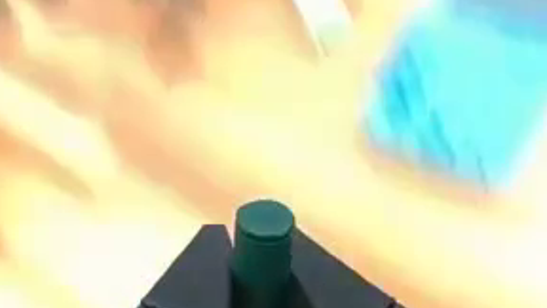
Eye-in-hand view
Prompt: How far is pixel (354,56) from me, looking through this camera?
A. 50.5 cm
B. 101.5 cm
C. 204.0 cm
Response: A

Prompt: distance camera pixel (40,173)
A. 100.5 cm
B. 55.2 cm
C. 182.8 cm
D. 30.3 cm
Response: B

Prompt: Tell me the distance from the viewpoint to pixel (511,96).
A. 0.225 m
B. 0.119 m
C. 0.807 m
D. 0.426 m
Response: D

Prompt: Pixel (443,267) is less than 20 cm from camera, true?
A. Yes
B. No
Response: B

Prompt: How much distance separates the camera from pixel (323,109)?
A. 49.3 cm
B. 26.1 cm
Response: A

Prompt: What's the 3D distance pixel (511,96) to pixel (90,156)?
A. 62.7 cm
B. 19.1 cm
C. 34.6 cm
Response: C

